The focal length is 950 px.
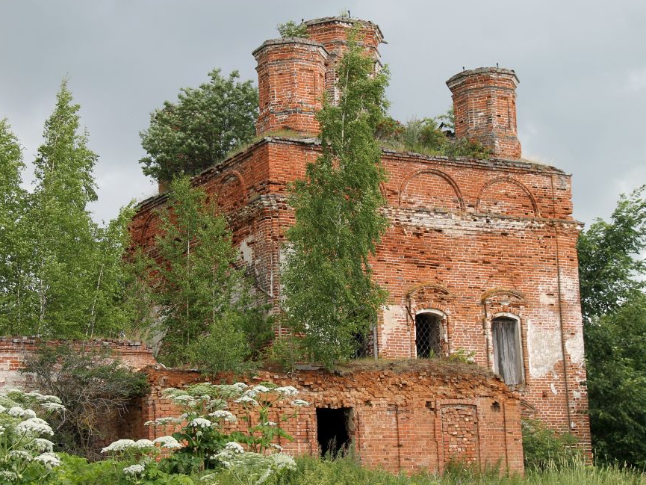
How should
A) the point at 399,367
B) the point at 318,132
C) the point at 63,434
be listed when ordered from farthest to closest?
1. the point at 318,132
2. the point at 399,367
3. the point at 63,434

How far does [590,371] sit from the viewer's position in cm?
2301

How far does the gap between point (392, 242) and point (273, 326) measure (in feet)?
11.9

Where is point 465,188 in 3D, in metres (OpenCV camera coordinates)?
(3.32, -1.25, 22.15)

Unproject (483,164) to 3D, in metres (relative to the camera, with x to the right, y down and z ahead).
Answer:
(3.79, -1.83, 22.47)

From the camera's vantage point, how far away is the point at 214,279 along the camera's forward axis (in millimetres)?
19031

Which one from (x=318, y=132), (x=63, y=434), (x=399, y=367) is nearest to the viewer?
(x=63, y=434)

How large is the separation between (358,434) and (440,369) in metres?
2.36

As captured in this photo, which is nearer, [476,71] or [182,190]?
[182,190]

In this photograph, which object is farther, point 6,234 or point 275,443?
point 6,234

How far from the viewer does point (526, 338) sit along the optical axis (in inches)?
856

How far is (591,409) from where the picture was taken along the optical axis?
2221 centimetres

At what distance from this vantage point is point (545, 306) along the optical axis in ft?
72.5

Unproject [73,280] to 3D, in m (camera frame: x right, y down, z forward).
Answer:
(-4.87, 0.74, 18.34)

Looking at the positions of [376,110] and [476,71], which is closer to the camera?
[376,110]

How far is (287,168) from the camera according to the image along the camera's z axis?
66.6 feet

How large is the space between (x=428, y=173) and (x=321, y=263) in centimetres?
576

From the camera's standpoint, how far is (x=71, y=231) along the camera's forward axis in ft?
63.6

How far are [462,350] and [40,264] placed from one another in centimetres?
913

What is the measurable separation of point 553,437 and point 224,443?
10518 mm

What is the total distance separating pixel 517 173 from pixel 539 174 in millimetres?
642

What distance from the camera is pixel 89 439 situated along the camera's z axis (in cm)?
1497

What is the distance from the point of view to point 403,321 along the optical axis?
67.4ft
